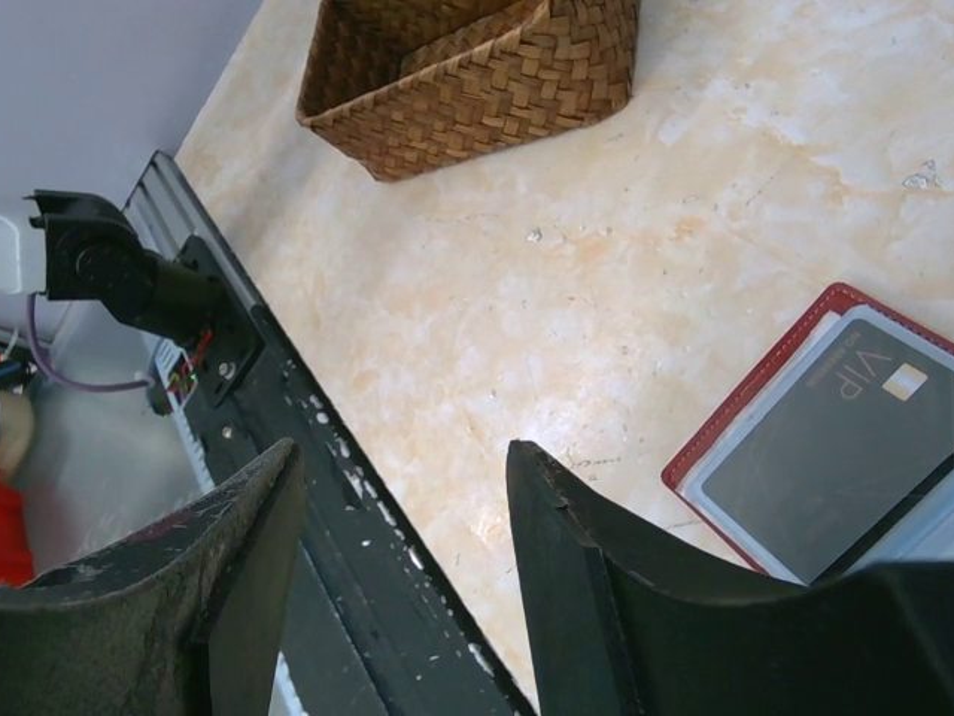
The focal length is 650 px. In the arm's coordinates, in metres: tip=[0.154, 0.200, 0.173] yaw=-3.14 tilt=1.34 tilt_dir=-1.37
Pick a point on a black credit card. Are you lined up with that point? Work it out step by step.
Black credit card: pixel (878, 421)
Spot straight below the gripper: (670, 531)
Gap right in the picture ~ 0.081 m
Gap up in the picture ~ 0.028 m
Picture right, in the arm's axes = (cos(yaw), sin(yaw)) = (cos(-3.14), sin(-3.14)) = (-1.000, -0.002)
Picture up, in the arm's axes = (-sin(yaw), cos(yaw)) = (0.002, -1.000)
Move = gap right * picture right + gap up * picture up = 0.081 * (-1.000, -0.002) + 0.028 * (0.002, -1.000) = (-0.081, -0.028) m
New position = tip + move = (0.154, 0.200) + (-0.081, -0.028) = (0.073, 0.172) m
Distance to move = sqrt((-0.081)**2 + (-0.028)**2) = 0.086 m
Lined up (within 0.02 m)? 0.086 >= 0.02, so no
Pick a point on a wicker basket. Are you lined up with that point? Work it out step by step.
Wicker basket: pixel (444, 81)
Spot straight below the gripper: (670, 531)
Gap right in the picture ~ -0.057 m
Gap up in the picture ~ 0.223 m
Picture right, in the arm's axes = (cos(yaw), sin(yaw)) = (cos(-3.14), sin(-3.14)) = (-1.000, -0.002)
Picture up, in the arm's axes = (-sin(yaw), cos(yaw)) = (0.002, -1.000)
Move = gap right * picture right + gap up * picture up = -0.057 * (-1.000, -0.002) + 0.223 * (0.002, -1.000) = (0.057, -0.223) m
New position = tip + move = (0.154, 0.200) + (0.057, -0.223) = (0.211, -0.023) m
Distance to move = sqrt(0.057**2 + (-0.223)**2) = 0.230 m
Lined up (within 0.02 m)? 0.230 >= 0.02, so no
